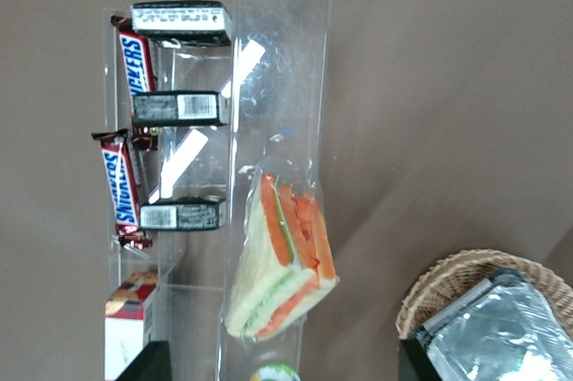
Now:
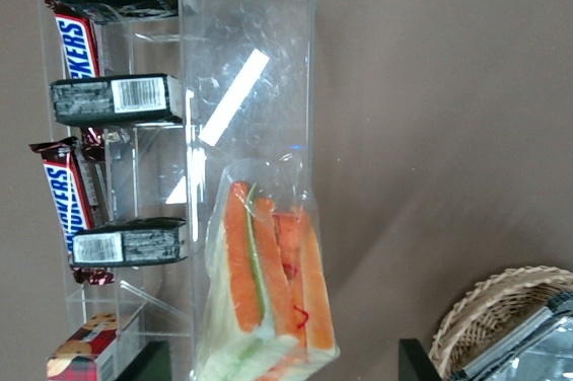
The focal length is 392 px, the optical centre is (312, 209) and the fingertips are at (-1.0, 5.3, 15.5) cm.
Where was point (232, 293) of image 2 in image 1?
[272, 245]
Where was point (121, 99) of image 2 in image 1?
[184, 109]
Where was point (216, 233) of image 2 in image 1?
[255, 208]
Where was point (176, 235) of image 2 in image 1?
[217, 209]
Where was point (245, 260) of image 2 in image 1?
[278, 226]
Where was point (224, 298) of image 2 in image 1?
[266, 248]
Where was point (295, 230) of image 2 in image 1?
[308, 209]
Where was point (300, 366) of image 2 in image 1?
[312, 293]
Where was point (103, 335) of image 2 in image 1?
[144, 287]
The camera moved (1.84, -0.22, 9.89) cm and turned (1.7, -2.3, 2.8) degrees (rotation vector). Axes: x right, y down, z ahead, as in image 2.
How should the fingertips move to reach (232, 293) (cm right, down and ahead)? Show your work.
Same point in image 1: (272, 245)
Lens distortion: small
Without the rotation = (272, 245) rotated by (-1.7, 2.3, -2.8) degrees = (290, 258)
Parallax in x = 290 - 232 = 58 px
Pixels from centre = 290 - 312 = -22 px
Depth = (focal length × move right - pixels from centre × move ahead) / parallax = (392 × 1.84 - (-22) × 9.89) / 58 = (721.28 - (-217.58)) / 58 = 938.86 / 58 = 16.2 cm
Right of the camera = (x - centre x) × depth / focal length = (232 - 312) × 16.2 / 392 = -3.3 cm
Down from the camera = (y - centre y) × depth / focal length = (293 - 209) × 16.2 / 392 = 3.5 cm
Offset = (right, down, depth) - fingertips = (-3.3, 3.5, 16.2) - (-1.0, 5.3, 15.5) = (-2.3, -1.8, 0.7) cm
Between the fingers? maybe
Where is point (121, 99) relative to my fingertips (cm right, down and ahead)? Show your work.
Same point in image 1: (184, 109)
Lens distortion: small
Without the rotation = (184, 109) rotated by (-1.7, 2.3, -2.8) degrees = (198, 128)
Parallax in x = 198 - 121 = 77 px
Pixels from centre = 198 - 312 = -114 px
Depth = (focal length × move right - pixels from centre × move ahead) / parallax = (392 × 1.84 - (-114) × 9.89) / 77 = (721.28 - (-1127.46)) / 77 = 1848.74 / 77 = 24.0 cm
Right of the camera = (x - centre x) × depth / focal length = (121 - 312) × 24.0 / 392 = -11.7 cm
Down from the camera = (y - centre y) × depth / focal length = (99 - 209) × 24.0 / 392 = -6.7 cm
Offset = (right, down, depth) - fingertips = (-11.7, -6.7, 24.0) - (-1.0, 5.3, 15.5) = (-10.7, -12.0, 8.5) cm
Between the fingers? no
